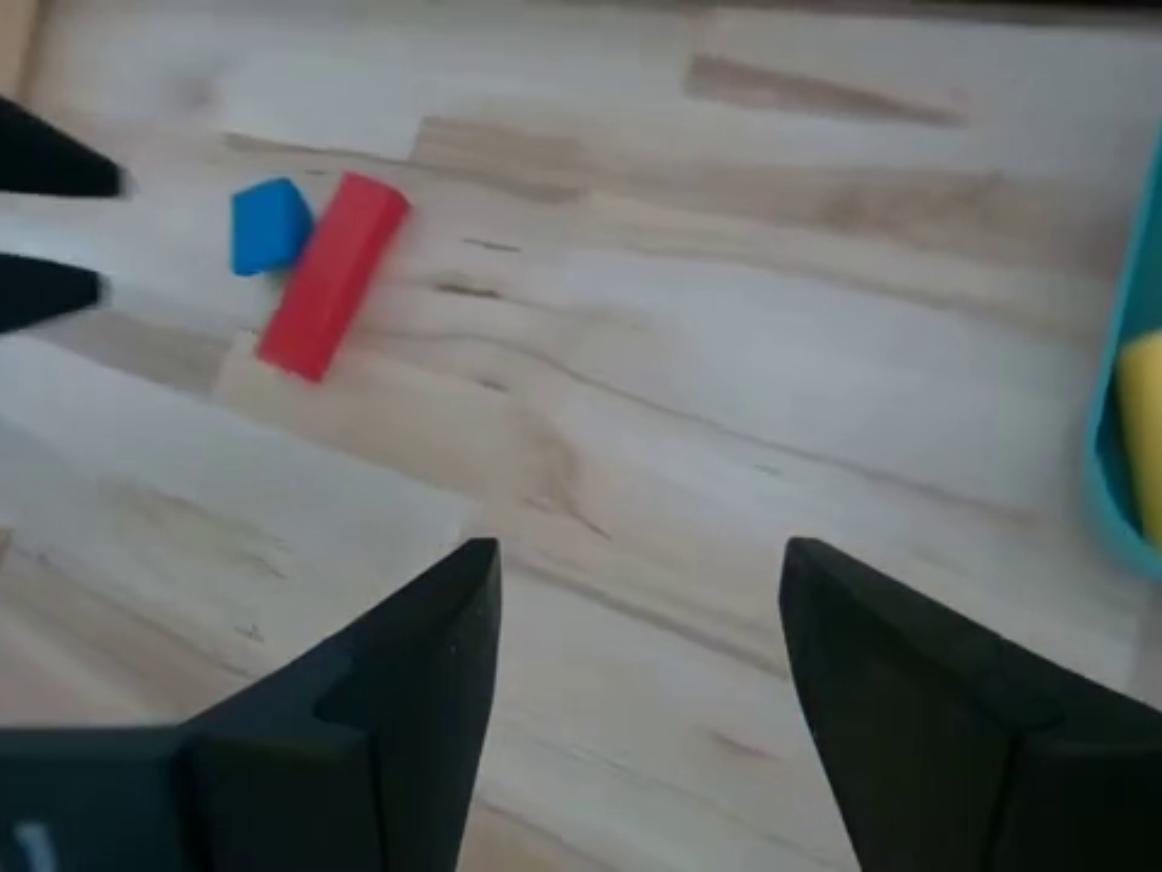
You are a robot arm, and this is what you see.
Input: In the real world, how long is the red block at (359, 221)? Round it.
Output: ~0.09 m
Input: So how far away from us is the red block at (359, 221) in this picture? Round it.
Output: ~0.33 m
